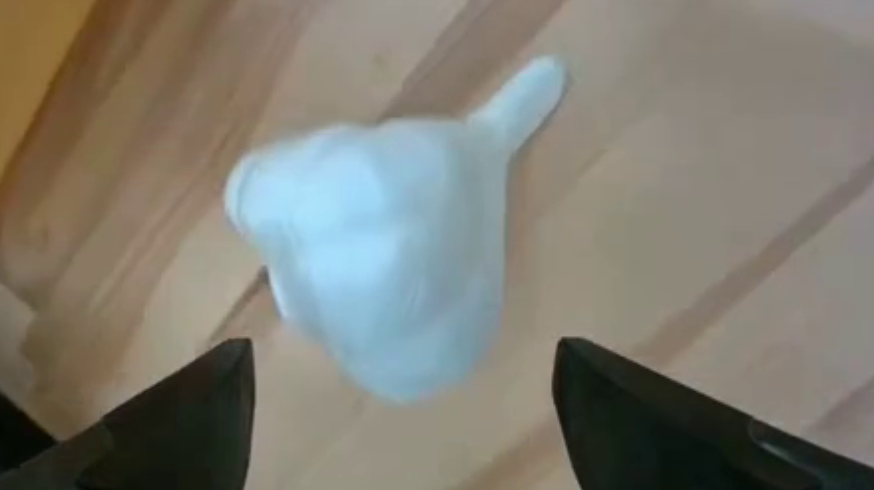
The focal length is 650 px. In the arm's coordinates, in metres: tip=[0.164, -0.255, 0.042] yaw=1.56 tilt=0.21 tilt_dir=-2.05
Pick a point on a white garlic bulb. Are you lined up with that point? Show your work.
White garlic bulb: at (389, 253)
Spot straight below the gripper: (428, 281)
Gap right in the picture ≈ -0.003 m
Gap up in the picture ≈ 0.020 m
Picture right, in the arm's axes = (cos(yaw), sin(yaw)) = (cos(1.56), sin(1.56)) = (0.011, 1.000)
Picture up, in the arm's axes = (-sin(yaw), cos(yaw)) = (-1.000, 0.011)
Move = gap right · picture right + gap up · picture up = -0.003 · (0.011, 1.000) + 0.020 · (-1.000, 0.011) = (-0.020, -0.003) m
New position = tip + move = (0.164, -0.255) + (-0.020, -0.003) = (0.144, -0.258) m
Distance to move = √((-0.020)² + (-0.003)²) = 0.02022 m
Lined up (within 0.02 m)? 0.02022 ≥ 0.02, so no
